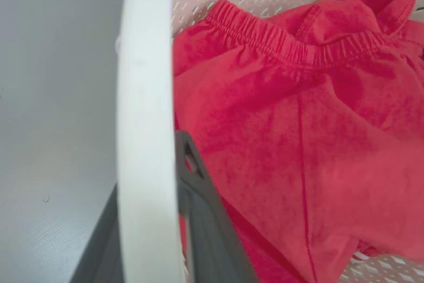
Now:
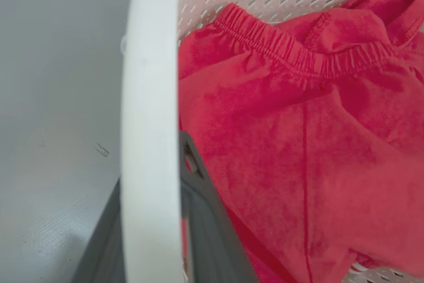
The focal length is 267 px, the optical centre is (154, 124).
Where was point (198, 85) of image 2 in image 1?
[192, 82]
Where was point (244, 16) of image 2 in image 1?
[235, 11]
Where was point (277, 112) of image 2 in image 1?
[272, 105]
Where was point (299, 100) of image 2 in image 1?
[293, 92]
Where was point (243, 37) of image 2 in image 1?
[235, 32]
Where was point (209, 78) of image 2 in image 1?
[203, 74]
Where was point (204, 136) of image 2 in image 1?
[201, 132]
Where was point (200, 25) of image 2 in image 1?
[192, 22]
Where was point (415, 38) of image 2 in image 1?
[405, 26]
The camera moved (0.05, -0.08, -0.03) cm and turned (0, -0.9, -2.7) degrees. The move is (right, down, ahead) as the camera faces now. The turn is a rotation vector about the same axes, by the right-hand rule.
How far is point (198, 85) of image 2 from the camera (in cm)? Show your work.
Same point in image 1: (192, 82)
Lens distortion: small
Corrected for the turn = (192, 82) rotated by (0, 0.9, 2.7) degrees = (198, 84)
Disparity in y = 84 - 85 = -1 px, too small to triangulate
Depth: about 15.7 cm
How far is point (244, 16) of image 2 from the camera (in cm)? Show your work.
Same point in image 1: (235, 11)
Lens distortion: small
Corrected for the turn = (235, 11) rotated by (0, 0.9, 2.7) degrees = (245, 14)
Disparity in y = 14 - 16 = -2 px, too small to triangulate
Depth: about 16.0 cm
